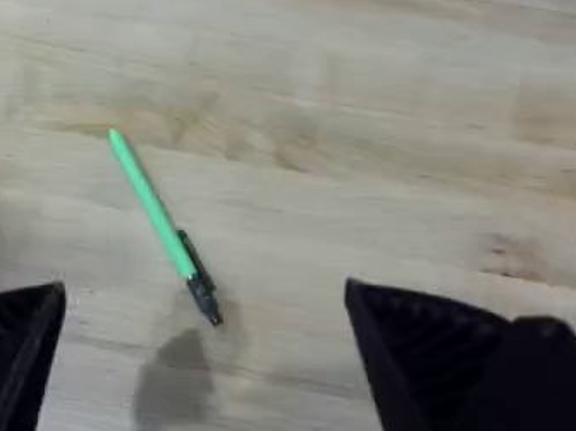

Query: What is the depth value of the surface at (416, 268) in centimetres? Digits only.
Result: 40.4
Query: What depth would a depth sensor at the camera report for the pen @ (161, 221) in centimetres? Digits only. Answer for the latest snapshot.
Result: 39.0
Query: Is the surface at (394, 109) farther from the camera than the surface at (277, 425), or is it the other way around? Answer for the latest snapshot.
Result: surface at (394, 109)
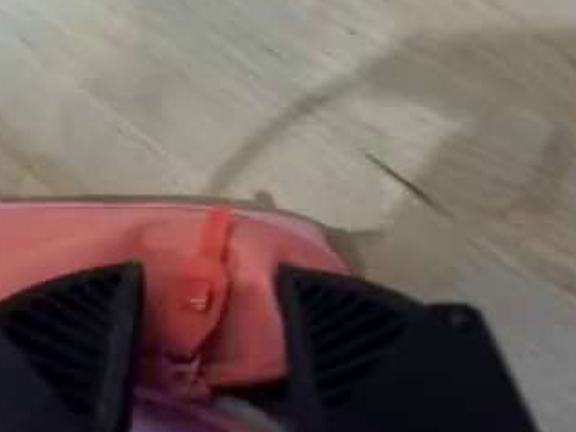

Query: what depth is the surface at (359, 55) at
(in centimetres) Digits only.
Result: 25.4
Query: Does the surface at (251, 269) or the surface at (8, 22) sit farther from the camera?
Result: surface at (8, 22)
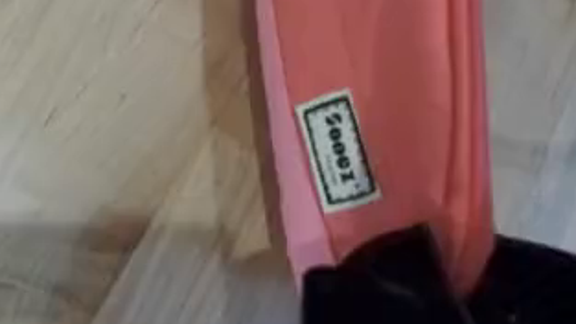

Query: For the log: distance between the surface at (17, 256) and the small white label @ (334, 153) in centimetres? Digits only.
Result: 10.7
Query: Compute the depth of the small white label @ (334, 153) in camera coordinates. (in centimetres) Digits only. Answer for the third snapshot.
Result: 19.5
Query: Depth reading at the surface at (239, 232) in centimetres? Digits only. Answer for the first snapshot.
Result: 40.1
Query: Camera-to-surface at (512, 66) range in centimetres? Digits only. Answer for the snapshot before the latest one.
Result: 24.6
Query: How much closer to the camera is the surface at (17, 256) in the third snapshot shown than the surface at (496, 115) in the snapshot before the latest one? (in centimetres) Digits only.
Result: 3.5
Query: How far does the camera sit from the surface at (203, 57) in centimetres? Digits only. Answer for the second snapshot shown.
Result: 26.5
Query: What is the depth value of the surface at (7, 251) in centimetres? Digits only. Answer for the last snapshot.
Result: 21.4
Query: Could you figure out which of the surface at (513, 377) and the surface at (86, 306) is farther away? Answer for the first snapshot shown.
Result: surface at (86, 306)
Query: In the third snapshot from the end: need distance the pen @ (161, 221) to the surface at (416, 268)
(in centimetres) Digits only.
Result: 16.2
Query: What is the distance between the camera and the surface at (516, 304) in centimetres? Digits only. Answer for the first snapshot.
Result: 40.4
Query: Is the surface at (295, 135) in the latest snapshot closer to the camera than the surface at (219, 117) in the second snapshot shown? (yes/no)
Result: Yes.
